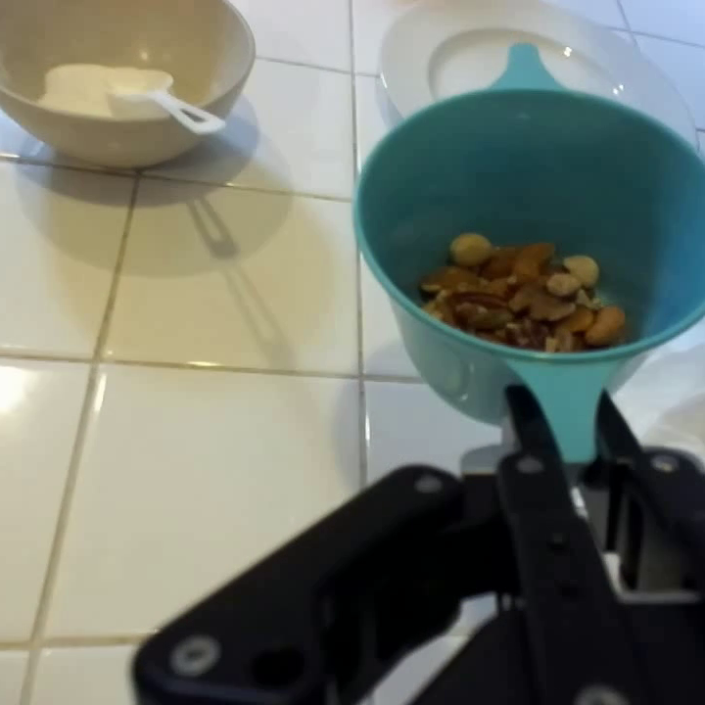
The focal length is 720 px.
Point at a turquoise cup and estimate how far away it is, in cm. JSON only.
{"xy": [527, 163], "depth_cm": 20.8}
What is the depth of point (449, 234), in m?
0.22
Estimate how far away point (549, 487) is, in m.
0.12
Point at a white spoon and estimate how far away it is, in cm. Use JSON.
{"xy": [135, 86], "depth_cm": 36.8}
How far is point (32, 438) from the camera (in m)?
0.27
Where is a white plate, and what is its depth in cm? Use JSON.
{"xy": [448, 40], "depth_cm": 47.0}
